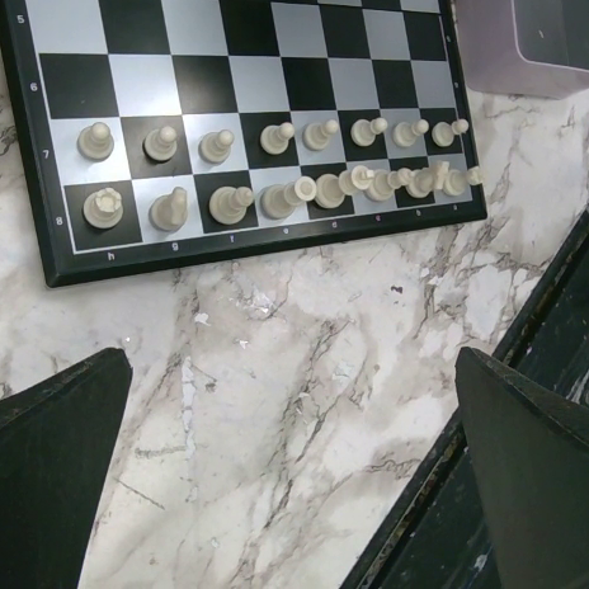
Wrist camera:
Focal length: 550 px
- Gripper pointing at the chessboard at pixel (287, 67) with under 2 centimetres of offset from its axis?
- no
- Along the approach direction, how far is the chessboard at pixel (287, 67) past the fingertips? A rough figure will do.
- About 22 centimetres.
